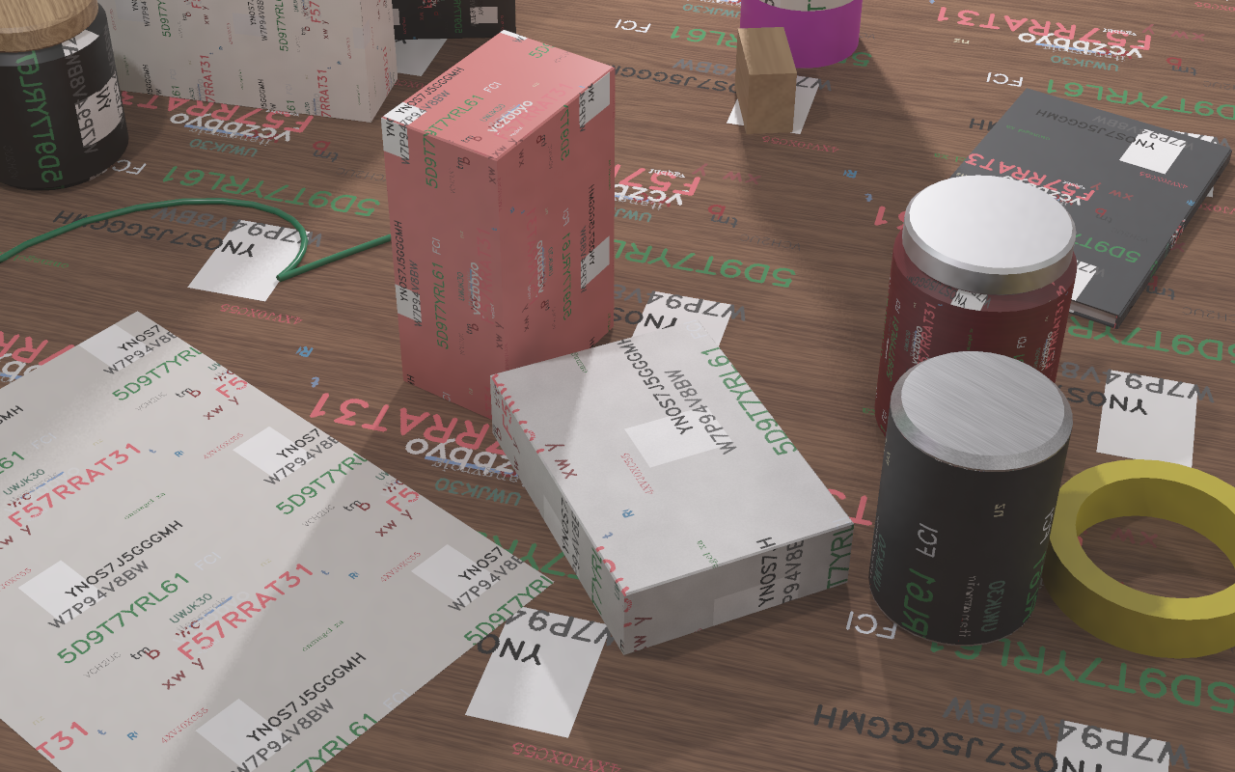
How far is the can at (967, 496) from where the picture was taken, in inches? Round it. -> 30 inches
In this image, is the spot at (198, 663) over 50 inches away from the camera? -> nope
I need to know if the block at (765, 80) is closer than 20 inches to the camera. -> nope
